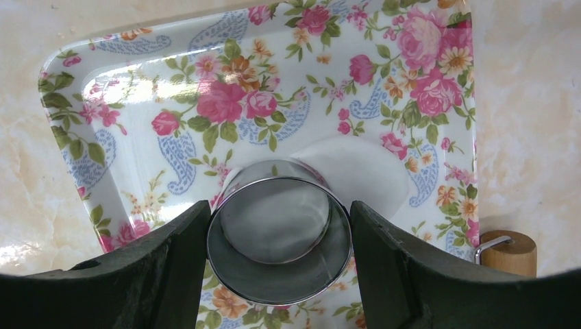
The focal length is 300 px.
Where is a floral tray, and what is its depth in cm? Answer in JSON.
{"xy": [180, 99], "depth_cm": 15.3}
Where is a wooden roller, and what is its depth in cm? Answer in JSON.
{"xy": [511, 257], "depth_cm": 18.7}
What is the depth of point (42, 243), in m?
0.163
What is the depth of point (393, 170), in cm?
18.2
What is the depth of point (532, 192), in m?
0.206
